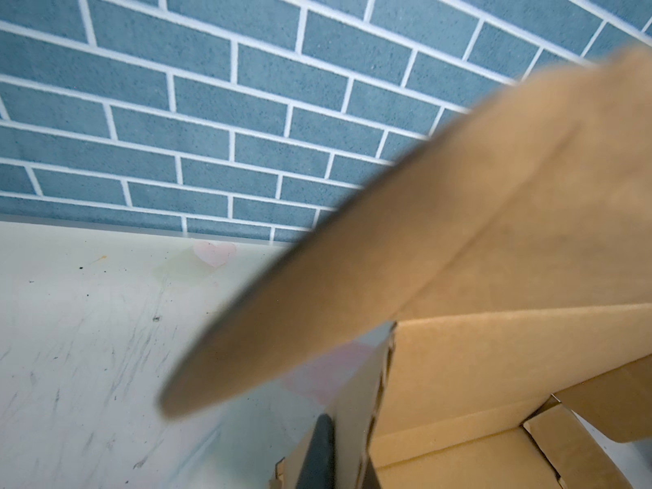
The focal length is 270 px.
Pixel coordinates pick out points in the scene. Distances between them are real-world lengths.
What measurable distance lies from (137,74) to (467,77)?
0.369 m

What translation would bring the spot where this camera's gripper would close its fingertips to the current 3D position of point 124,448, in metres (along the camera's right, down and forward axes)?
(-0.152, 0.084, 0.109)

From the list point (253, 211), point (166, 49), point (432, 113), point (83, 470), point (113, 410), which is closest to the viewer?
point (83, 470)

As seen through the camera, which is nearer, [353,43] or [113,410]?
[113,410]

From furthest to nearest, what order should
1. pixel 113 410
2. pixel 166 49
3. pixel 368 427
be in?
pixel 166 49
pixel 113 410
pixel 368 427

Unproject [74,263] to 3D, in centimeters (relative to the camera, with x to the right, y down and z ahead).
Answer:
(-27.4, 2.0, 30.7)

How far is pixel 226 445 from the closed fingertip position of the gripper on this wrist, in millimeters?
174

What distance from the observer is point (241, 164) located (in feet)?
1.216

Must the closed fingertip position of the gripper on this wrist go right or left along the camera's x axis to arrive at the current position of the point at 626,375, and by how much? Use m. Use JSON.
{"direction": "right", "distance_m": 0.222}

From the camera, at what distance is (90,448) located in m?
0.194

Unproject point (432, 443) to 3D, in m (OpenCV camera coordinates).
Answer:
(0.090, 0.157, 0.218)

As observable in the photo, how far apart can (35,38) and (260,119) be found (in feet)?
0.654

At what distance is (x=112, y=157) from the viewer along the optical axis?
13.48 inches

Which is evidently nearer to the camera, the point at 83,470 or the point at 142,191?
the point at 83,470

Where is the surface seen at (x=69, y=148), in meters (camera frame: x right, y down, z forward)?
(-0.290, -0.101, 0.329)

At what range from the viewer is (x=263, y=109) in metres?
0.334

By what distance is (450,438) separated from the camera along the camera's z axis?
0.731 ft

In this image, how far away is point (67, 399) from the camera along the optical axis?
21.4 cm

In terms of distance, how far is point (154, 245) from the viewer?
1.154 feet

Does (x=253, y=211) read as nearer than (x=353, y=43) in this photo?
No

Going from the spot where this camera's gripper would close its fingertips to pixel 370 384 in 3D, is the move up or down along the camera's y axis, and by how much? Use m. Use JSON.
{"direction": "up", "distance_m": 0.025}

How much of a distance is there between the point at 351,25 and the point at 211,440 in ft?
1.268

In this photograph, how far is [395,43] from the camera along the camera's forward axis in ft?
1.035

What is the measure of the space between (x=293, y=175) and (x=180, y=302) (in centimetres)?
20.7

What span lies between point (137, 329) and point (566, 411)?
1.355 ft

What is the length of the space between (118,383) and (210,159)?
24.8cm

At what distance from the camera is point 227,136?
347 millimetres
